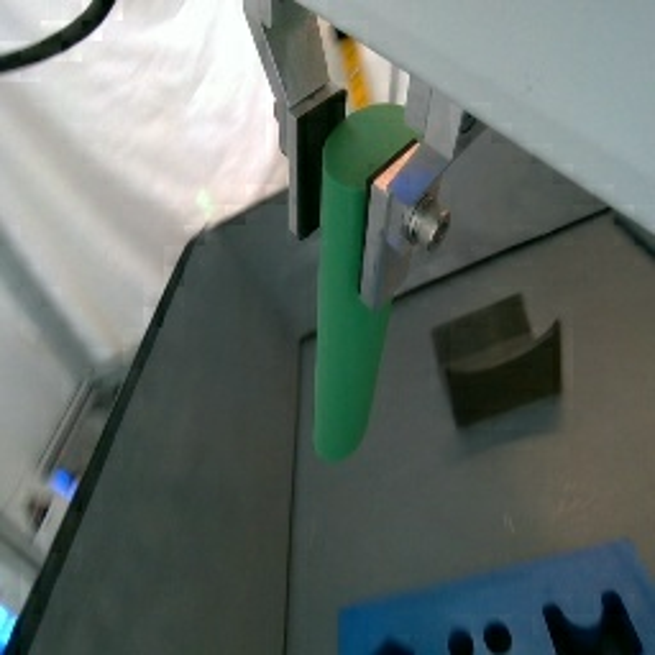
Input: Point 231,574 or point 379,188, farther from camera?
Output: point 231,574
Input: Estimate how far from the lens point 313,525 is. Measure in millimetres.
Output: ~465 mm
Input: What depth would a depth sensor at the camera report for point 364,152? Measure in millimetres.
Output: ~127 mm
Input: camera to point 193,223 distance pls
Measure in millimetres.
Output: ~861 mm
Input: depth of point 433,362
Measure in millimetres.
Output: ~546 mm
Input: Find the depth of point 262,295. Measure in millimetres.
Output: ~702 mm
